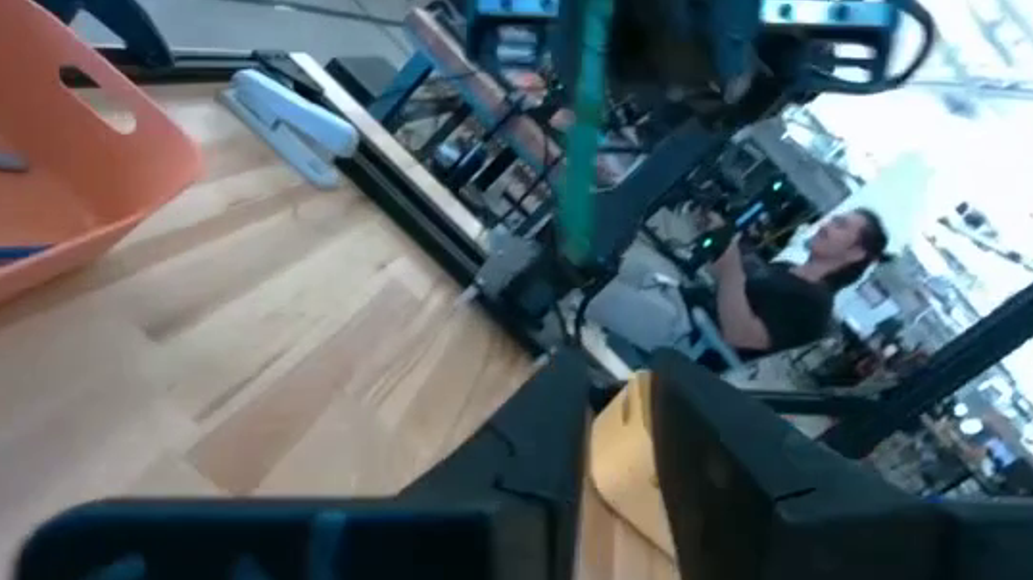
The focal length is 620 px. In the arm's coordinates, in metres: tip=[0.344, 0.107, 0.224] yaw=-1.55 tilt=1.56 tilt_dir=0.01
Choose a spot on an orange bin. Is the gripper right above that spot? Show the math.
Orange bin: at (68, 131)
Where the gripper would land: below the picture
Error right in the picture ≈ -0.213 m
Error up in the picture ≈ 0.251 m
Picture right, in the arm's axes = (cos(yaw), sin(yaw)) = (cos(-1.55), sin(-1.55)) = (0.021, -1.000)
Picture up, in the arm's axes = (-sin(yaw), cos(yaw)) = (1.000, 0.021)
Move = error right * picture right + error up * picture up = -0.213 * (0.021, -1.000) + 0.251 * (1.000, 0.021) = (0.247, 0.218) m
New position = tip + move = (0.344, 0.107) + (0.247, 0.218) = (0.591, 0.325) m
Length of the move = sqrt(0.247^2 + 0.218^2) = 0.329 m
Lined up (within 0.02 m)? 0.329 >= 0.02, so no
